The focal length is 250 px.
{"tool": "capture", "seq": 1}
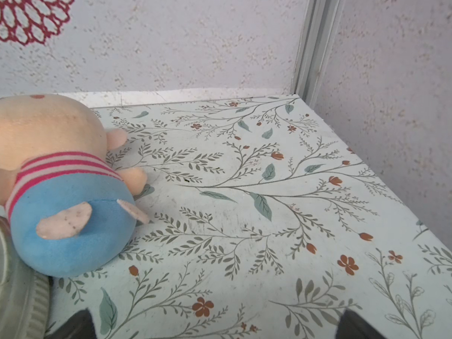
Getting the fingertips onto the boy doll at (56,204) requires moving 10.4 centimeters to the left, 0.5 centimeters up and 7.5 centimeters forward.
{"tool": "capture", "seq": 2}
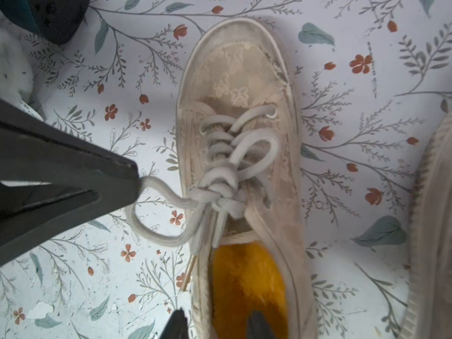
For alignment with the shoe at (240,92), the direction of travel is right.
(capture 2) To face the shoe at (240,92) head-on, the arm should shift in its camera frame up.
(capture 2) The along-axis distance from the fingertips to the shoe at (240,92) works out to 13.1 centimeters.
